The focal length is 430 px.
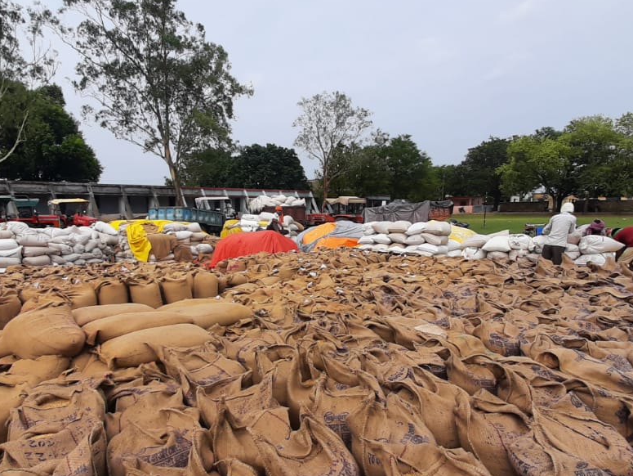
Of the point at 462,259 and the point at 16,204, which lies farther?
the point at 16,204

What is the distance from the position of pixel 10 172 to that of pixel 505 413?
1503 inches

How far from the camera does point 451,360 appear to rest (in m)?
2.22

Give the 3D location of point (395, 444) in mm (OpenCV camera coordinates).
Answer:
(293, 768, 1527)

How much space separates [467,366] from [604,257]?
554 cm

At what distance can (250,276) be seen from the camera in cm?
541

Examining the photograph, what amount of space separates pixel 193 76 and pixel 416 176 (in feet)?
87.6

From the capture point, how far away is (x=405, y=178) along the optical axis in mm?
44111

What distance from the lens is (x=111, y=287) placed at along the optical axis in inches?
171

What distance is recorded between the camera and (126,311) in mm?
3322

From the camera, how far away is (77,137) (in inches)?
1358

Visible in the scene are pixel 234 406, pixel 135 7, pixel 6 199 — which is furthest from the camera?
pixel 135 7

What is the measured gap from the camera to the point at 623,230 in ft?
25.5

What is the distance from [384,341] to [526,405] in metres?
1.04

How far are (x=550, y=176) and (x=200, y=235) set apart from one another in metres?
31.3

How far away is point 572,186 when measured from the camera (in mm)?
35016

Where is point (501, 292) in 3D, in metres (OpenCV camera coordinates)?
(1.78, 0.54, 4.11)

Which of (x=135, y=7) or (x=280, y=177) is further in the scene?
(x=280, y=177)

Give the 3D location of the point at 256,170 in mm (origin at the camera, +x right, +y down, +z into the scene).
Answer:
(-5847, -6388, 42014)

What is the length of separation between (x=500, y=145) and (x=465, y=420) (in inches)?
2057

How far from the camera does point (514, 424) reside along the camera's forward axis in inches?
63.8

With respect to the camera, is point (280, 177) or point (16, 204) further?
point (280, 177)

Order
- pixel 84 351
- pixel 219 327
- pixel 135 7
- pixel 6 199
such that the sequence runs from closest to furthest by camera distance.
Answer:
pixel 84 351 < pixel 219 327 < pixel 6 199 < pixel 135 7
